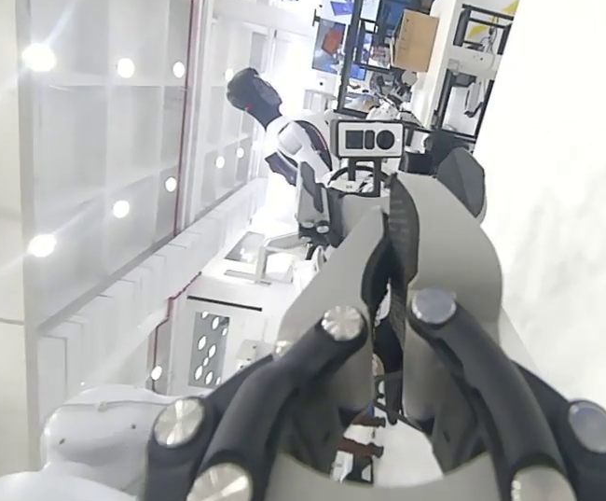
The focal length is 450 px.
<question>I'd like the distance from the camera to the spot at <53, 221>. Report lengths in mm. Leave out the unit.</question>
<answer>4655</answer>
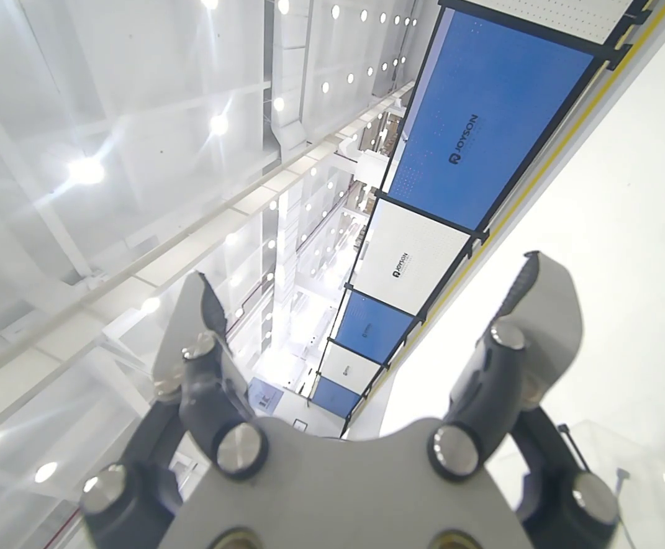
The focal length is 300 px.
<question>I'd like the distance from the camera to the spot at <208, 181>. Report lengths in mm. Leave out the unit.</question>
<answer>4551</answer>
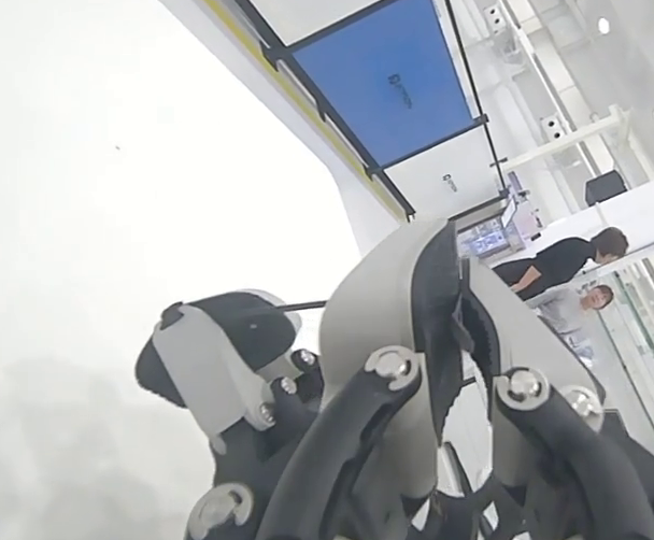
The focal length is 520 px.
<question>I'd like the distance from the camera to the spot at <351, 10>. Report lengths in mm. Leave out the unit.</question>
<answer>2510</answer>
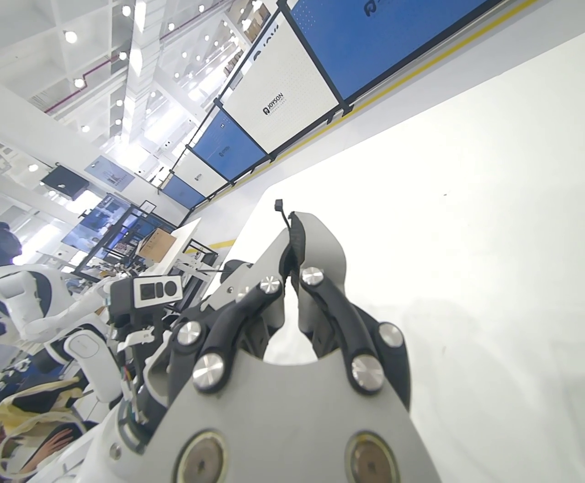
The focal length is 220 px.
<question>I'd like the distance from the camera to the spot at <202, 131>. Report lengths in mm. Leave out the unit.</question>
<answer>2898</answer>
